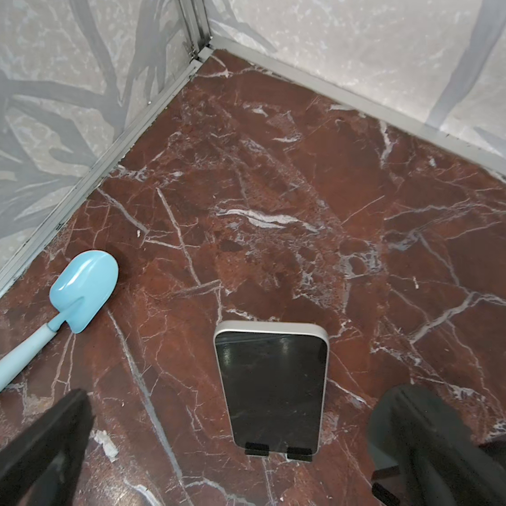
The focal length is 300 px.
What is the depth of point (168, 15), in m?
0.476
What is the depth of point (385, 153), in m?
0.374
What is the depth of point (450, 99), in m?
0.357
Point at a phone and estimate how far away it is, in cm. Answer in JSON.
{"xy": [272, 357], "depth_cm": 19.2}
